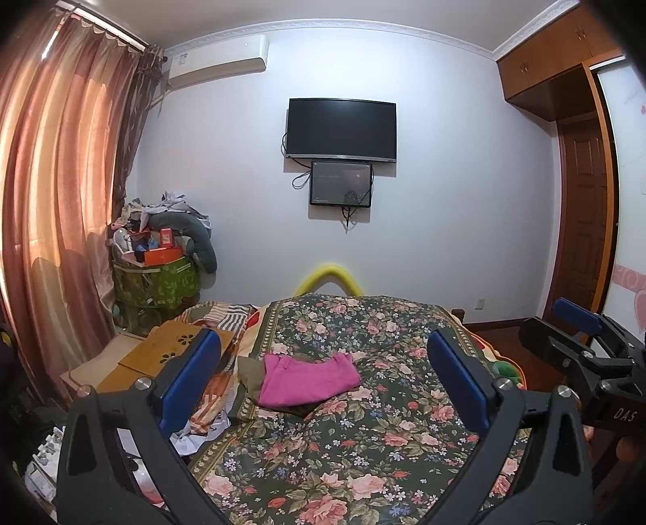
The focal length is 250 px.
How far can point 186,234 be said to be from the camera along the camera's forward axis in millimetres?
1511

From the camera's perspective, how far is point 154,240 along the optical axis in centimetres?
138.5

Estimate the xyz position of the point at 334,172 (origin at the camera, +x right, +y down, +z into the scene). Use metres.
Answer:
(0.064, -0.562, 1.526)

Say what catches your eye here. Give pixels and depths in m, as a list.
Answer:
- pink pants (307,380): 0.577 m
- yellow foam arch (328,276): 1.737 m
- floral bedspread (363,444): 0.352 m
- dark TV (340,129): 1.467 m
- smaller screen (340,183): 1.540 m

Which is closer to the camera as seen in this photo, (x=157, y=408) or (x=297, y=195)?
(x=157, y=408)

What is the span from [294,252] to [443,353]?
5.425ft

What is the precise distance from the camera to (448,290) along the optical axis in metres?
1.763

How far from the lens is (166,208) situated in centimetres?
147.6

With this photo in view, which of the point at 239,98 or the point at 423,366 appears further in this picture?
the point at 239,98

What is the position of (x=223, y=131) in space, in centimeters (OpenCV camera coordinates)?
(-73.8, -94.9, 154.7)

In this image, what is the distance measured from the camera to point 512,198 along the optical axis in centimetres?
157.9

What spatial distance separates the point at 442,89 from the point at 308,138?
44.88 inches

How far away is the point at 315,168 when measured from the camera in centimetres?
152.4

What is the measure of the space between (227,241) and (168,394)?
1794 mm

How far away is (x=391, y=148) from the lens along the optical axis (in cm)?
148.5

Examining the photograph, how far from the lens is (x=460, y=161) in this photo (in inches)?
60.70

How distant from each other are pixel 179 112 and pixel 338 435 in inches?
88.68

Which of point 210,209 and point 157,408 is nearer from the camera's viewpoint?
point 157,408
